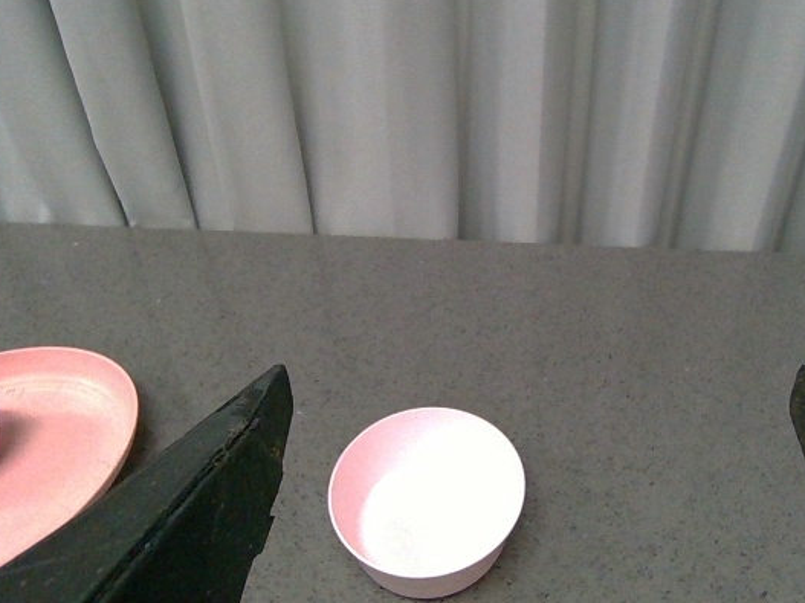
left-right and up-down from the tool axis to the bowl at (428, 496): left 4 cm and down 29 cm
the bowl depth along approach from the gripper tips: 20 cm
